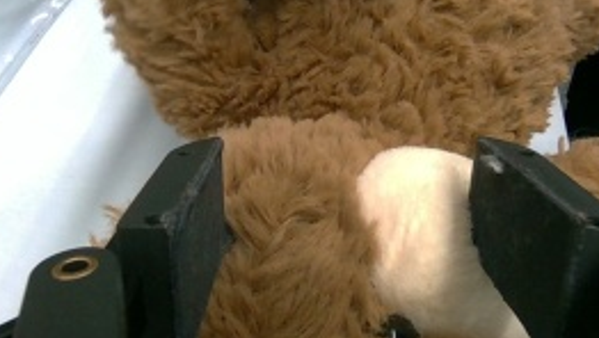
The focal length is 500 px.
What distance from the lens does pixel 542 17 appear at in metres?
0.165

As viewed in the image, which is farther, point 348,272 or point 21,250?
point 21,250

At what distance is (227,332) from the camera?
10.0cm

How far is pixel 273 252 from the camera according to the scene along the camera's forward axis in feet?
0.342

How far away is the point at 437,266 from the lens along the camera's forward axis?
0.329 feet

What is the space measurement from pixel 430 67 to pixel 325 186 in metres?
0.065

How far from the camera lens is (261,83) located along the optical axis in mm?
168

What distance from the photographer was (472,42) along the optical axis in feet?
0.518

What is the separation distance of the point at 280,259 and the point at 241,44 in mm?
89

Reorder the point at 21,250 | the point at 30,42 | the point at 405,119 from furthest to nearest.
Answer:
the point at 30,42 → the point at 21,250 → the point at 405,119

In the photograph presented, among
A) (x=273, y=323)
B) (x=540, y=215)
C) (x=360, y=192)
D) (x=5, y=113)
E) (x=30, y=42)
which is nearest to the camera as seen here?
(x=540, y=215)

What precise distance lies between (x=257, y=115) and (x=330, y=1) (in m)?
0.045

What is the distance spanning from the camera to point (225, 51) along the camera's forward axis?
167 mm

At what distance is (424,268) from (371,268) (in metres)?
0.017

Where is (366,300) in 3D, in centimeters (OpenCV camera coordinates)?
(1.5, 2.9, 11.2)

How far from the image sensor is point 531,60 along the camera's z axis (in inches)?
6.51

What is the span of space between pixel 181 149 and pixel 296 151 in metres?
0.038

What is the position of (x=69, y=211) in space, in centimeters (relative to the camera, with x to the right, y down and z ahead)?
(-10.5, 1.9, 22.8)

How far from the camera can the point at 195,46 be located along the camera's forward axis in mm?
166

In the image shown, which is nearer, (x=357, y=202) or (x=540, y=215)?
(x=540, y=215)

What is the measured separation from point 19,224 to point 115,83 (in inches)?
3.51

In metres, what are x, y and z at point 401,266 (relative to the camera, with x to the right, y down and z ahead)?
(0.021, 0.020, 0.102)

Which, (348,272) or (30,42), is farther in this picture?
(30,42)
